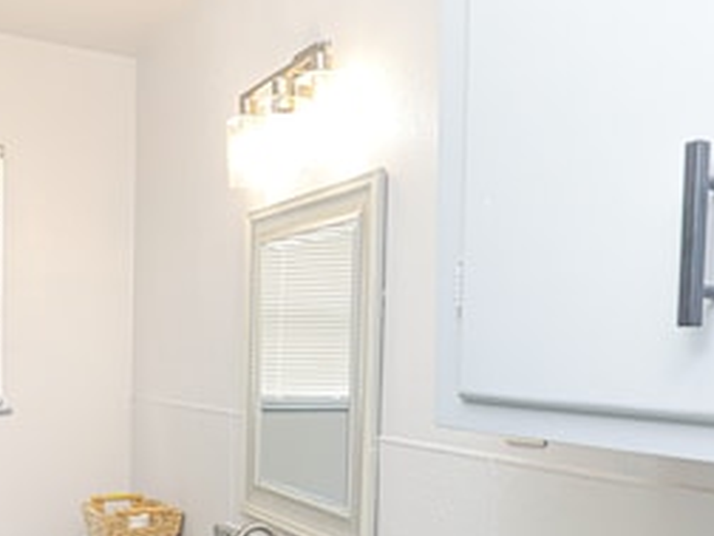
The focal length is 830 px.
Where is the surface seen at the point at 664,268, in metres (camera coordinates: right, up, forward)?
(0.28, 0.00, 0.78)

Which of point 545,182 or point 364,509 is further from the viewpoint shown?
point 364,509

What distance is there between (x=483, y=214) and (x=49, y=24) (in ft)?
7.39

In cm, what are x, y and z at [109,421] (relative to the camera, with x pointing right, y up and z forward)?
(-90, -56, 294)

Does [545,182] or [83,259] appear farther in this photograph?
[83,259]

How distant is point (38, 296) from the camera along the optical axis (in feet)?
9.46

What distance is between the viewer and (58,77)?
2.99 meters

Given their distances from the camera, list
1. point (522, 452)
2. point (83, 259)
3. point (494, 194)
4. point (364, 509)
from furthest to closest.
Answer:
point (83, 259), point (364, 509), point (522, 452), point (494, 194)

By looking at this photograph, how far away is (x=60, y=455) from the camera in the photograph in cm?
285

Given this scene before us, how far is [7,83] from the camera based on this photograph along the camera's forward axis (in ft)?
9.55

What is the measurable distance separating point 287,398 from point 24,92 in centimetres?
166

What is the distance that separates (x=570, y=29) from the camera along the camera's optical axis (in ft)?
3.02

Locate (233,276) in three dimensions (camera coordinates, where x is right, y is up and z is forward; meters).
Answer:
(-0.34, -0.03, 2.29)

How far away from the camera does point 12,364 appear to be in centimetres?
281

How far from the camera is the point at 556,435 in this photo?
0.88 meters

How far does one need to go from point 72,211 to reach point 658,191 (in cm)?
253

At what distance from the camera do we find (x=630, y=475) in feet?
3.69

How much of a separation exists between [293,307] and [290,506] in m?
0.46

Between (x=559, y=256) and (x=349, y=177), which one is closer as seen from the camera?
(x=559, y=256)

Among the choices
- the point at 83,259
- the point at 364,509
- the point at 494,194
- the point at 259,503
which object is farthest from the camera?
the point at 83,259

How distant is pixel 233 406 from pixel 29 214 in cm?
118

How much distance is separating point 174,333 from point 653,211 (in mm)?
2058

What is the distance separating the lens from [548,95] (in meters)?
0.94
